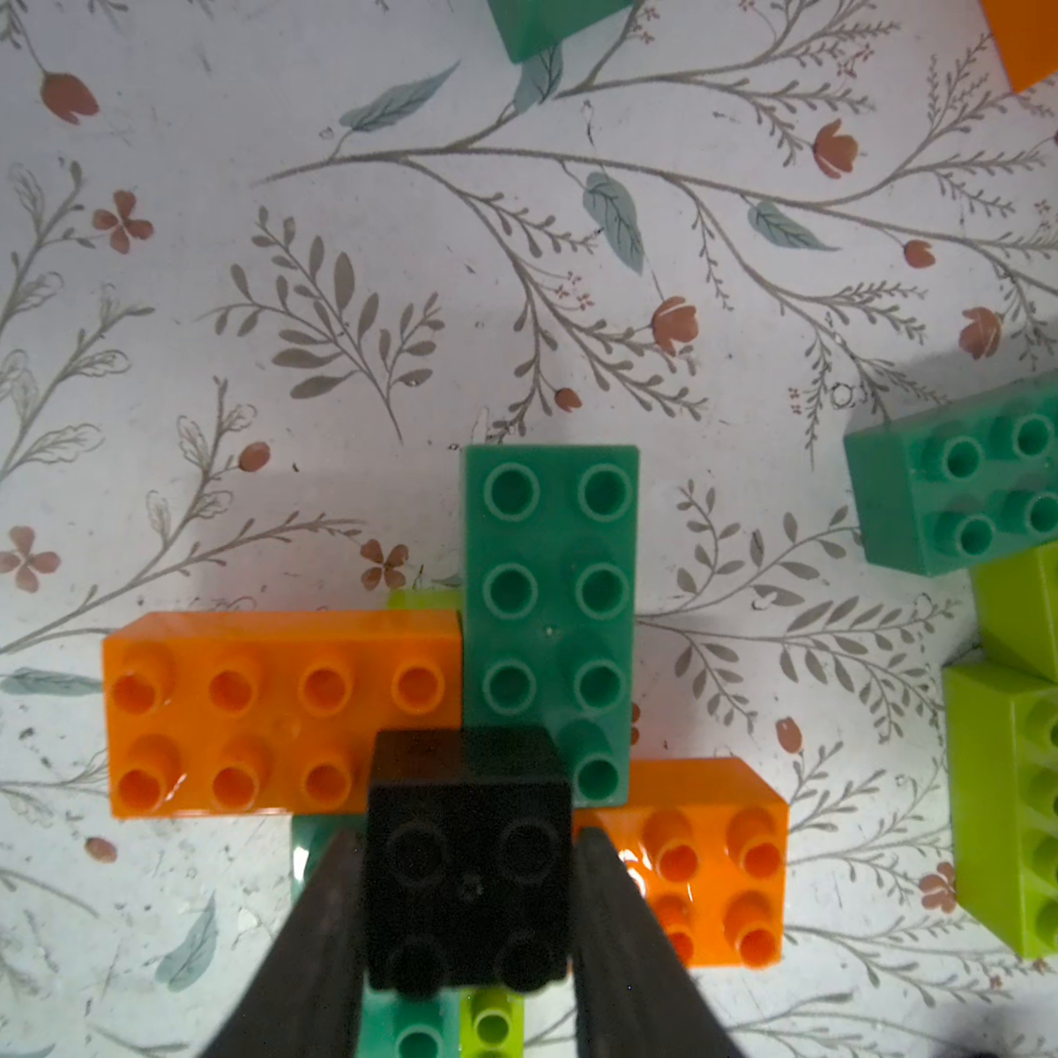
How wide does the hand have to open to take the black square brick?
1.2in

Let me know the depth of the black square brick.
3.4in

